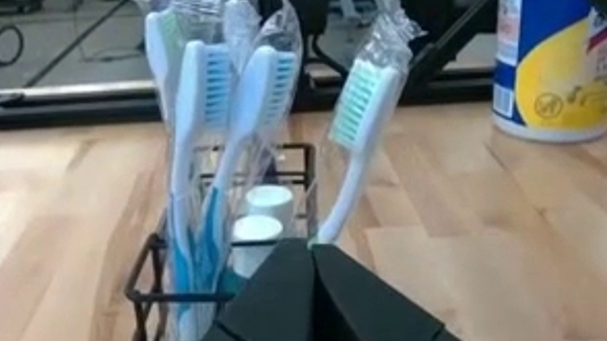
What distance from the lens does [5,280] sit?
484 millimetres

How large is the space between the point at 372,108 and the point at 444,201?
37.6 cm

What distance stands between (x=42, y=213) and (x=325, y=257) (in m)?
0.537

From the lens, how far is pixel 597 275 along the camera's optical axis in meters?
0.476

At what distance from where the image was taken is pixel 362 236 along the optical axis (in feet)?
1.745

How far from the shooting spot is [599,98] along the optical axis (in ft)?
2.242

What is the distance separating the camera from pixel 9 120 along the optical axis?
788 millimetres

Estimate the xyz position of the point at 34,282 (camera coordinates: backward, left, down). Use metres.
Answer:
(-0.480, 0.200, 0.082)

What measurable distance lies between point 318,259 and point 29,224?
52.2 cm

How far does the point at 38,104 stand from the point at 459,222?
0.554 meters

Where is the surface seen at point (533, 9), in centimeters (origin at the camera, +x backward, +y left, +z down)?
(-65.2, -21.7, -15.4)

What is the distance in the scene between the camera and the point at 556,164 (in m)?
0.646

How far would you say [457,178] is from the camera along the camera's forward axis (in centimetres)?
62.3

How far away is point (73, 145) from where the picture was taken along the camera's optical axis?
0.730 metres

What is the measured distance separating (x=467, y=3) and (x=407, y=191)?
63.1 centimetres

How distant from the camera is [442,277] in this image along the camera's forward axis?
479 mm

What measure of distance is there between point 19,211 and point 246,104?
41.1 cm

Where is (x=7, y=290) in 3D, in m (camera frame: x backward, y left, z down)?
(-0.472, 0.217, 0.087)
